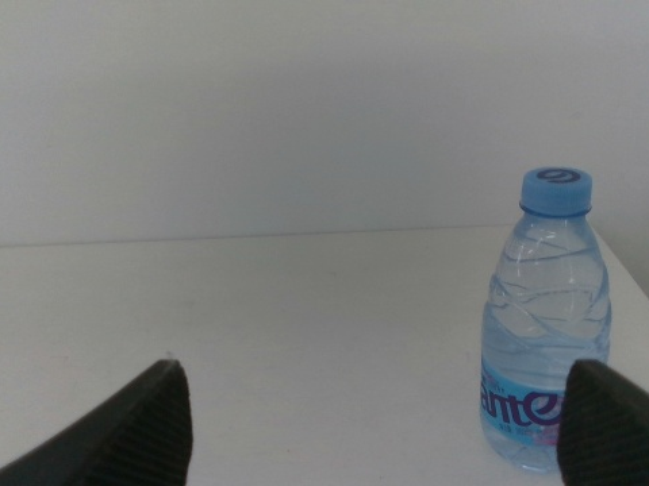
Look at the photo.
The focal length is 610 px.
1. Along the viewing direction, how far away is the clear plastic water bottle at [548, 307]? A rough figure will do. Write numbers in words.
Eleven inches.
